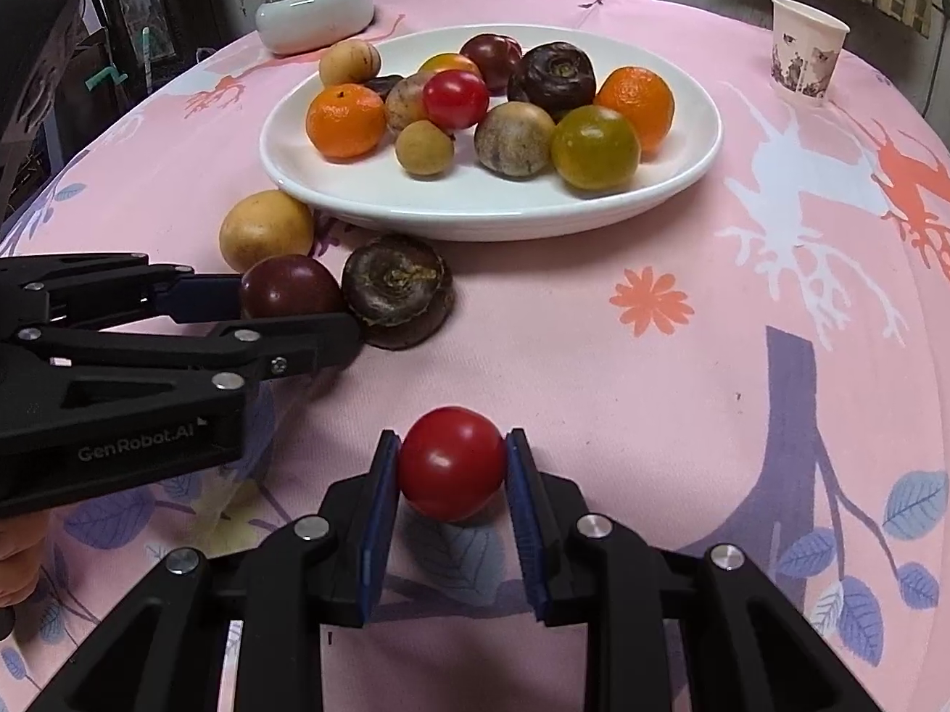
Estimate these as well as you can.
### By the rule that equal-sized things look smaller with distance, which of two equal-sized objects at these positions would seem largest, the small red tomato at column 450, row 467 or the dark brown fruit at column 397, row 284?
The small red tomato

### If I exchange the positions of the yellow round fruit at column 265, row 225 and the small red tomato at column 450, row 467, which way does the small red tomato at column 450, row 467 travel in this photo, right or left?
Left

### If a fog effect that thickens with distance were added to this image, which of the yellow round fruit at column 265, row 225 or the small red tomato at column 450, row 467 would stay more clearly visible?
The small red tomato

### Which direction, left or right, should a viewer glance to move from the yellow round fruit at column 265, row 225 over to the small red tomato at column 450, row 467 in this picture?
Right

